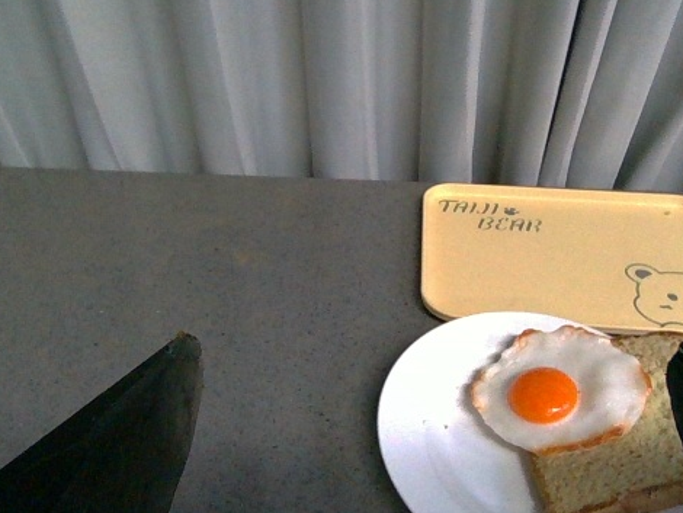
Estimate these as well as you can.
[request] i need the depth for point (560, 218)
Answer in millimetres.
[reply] 604 millimetres
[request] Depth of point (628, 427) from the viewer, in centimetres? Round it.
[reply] 34 centimetres
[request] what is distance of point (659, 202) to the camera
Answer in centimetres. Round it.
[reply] 62 centimetres
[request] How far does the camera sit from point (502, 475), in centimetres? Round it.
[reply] 35 centimetres
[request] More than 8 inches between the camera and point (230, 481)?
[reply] yep
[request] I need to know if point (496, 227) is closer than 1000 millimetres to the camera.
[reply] yep
